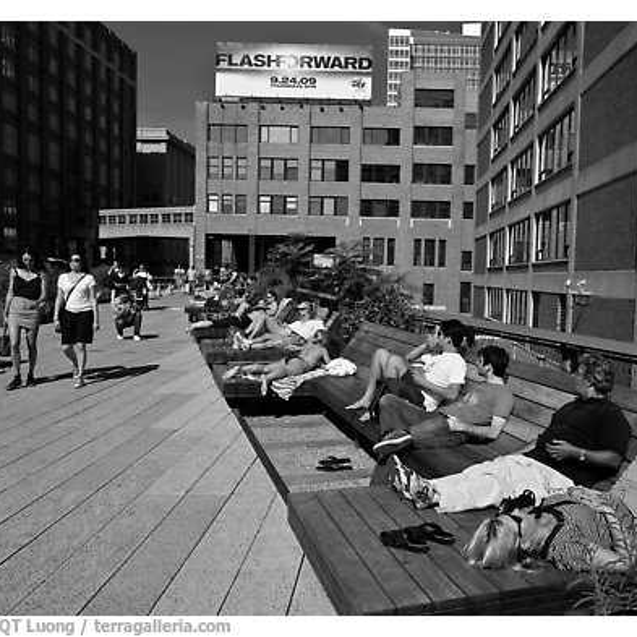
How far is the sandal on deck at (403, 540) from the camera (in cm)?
295.9
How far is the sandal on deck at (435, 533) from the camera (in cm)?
303.9
